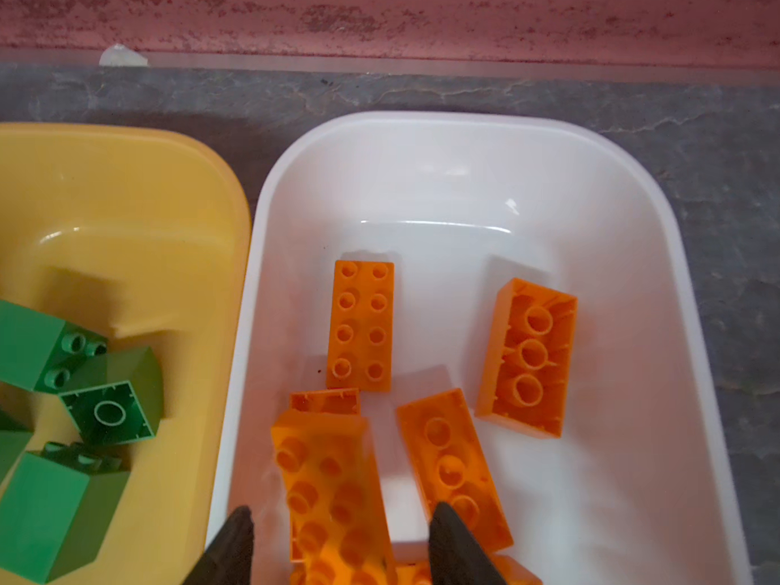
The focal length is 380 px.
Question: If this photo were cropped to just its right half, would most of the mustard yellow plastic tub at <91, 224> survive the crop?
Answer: No

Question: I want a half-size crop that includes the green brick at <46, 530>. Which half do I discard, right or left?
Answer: Right

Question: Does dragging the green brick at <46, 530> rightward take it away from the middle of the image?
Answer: No

